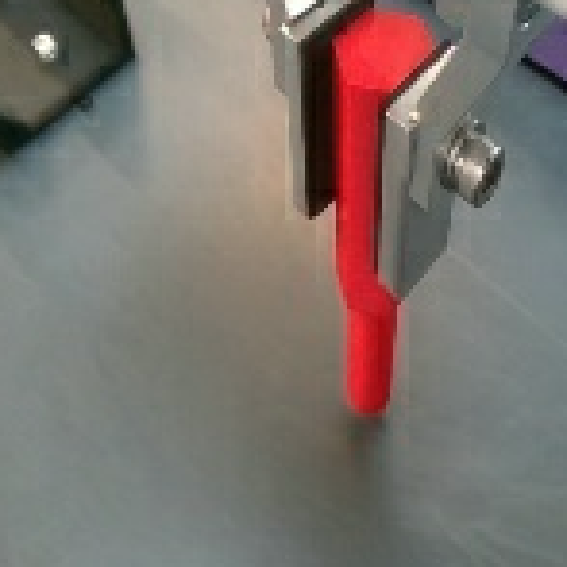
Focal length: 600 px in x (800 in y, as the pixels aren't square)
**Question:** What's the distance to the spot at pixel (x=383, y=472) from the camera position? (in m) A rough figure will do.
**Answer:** 0.20 m

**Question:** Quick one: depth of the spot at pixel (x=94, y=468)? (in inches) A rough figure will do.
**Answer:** 8 in

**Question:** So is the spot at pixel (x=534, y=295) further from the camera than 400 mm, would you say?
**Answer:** No

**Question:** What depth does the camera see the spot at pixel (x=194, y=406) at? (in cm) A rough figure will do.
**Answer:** 21 cm

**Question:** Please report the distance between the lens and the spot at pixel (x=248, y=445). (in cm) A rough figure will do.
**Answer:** 20 cm

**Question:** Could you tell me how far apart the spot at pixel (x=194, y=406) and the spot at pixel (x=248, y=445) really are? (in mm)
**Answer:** 23 mm

